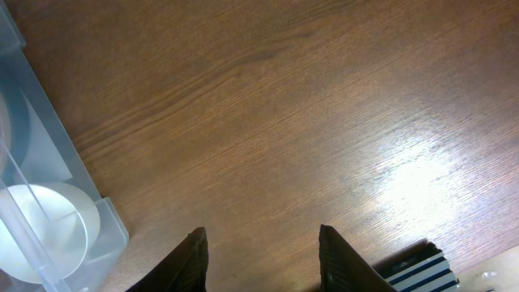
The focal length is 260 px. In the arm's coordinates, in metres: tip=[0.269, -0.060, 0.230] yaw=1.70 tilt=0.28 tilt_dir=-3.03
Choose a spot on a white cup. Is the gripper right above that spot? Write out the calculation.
White cup: at (67, 234)
Where the gripper would land: (256, 145)
Offset right in the image ≈ -0.227 m
Offset up in the image ≈ -0.106 m
Image right, in the arm's axes = (cos(yaw), sin(yaw)) = (cos(1.70), sin(1.70)) = (-0.129, 0.992)
Image up, in the arm's axes = (-sin(yaw), cos(yaw)) = (-0.992, -0.129)
Move = offset right · image right + offset up · image up = -0.227 · (-0.129, 0.992) + (-0.106) · (-0.992, -0.129) = (0.134, -0.212) m
Goal = tip + move = (0.269, -0.060) + (0.134, -0.212) = (0.403, -0.272) m
Distance to move = √(0.134² + (-0.212)²) = 0.251 m
Lined up (within 0.02 m)? 0.251 ≥ 0.02, so no
